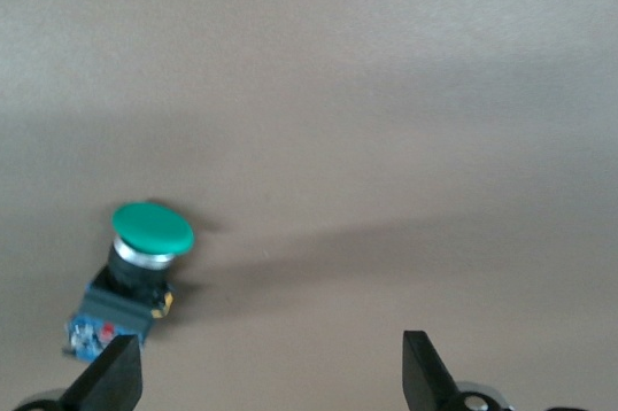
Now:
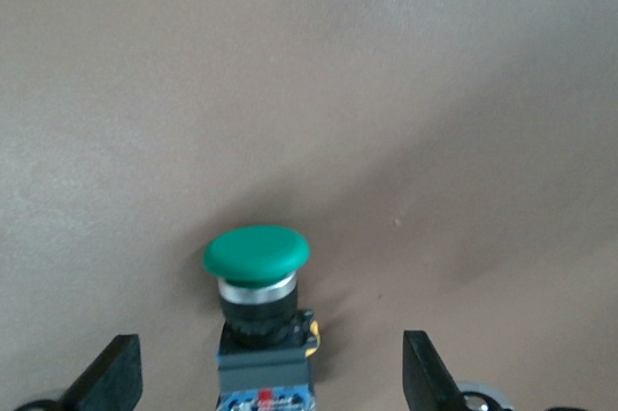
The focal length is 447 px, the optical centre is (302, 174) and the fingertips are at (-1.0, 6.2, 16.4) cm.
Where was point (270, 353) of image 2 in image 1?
[127, 301]
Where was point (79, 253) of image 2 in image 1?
[22, 160]
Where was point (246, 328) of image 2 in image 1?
[118, 276]
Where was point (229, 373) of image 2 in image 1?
[90, 302]
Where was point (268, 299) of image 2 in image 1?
[145, 265]
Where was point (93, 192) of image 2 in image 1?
[57, 123]
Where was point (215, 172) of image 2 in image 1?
[154, 156]
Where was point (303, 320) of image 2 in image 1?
[163, 290]
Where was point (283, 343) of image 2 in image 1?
[140, 299]
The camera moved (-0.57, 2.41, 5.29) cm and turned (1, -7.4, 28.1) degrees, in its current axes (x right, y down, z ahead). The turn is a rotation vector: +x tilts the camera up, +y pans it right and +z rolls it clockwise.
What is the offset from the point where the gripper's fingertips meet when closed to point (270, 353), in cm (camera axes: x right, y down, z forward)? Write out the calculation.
In image 1: (127, 301)
Lens distortion: small
Corrected for the turn = (127, 301) rotated by (-1, 7.4, -28.1) degrees = (267, 357)
Shift in y = 357 - 353 = 4 px, too small to triangulate
Depth ≈ 16.4 cm
Right of the camera = (x - centre x) × depth / focal length = (270 - 302) × 16.4 / 447 = -1.2 cm
Down from the camera = (y - centre y) × depth / focal length = (353 - 174) × 16.4 / 447 = 6.6 cm
Offset = (right, down, depth) - fingertips = (-1.2, 6.6, 16.4) - (-1.0, 6.2, 16.4) = (-0.2, 0.4, 0.0) cm
Between the fingers? yes
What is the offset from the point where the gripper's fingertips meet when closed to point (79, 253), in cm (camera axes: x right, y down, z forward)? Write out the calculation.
In image 1: (22, 160)
Lens distortion: small
Corrected for the turn = (22, 160) rotated by (-1, 7.4, -28.1) degrees = (120, 280)
Shift in x = 120 - 79 = 41 px
Pixels from centre = 120 - 302 = -182 px
Depth = (focal length × move right - pixels from centre × move ahead) / shift = (447 × (-0.57) - (-182) × 5.29) / 41 = (-254.79 - (-962.78)) / 41 = 707.99 / 41 = 17.3 cm
Right of the camera = (x - centre x) × depth / focal length = (79 - 302) × 17.3 / 447 = -8.6 cm
Down from the camera = (y - centre y) × depth / focal length = (253 - 174) × 17.3 / 447 = 3.1 cm
Offset = (right, down, depth) - fingertips = (-8.6, 3.1, 17.3) - (-1.0, 6.2, 16.4) = (-7.6, -3.1, 0.9) cm
Between the fingers? no
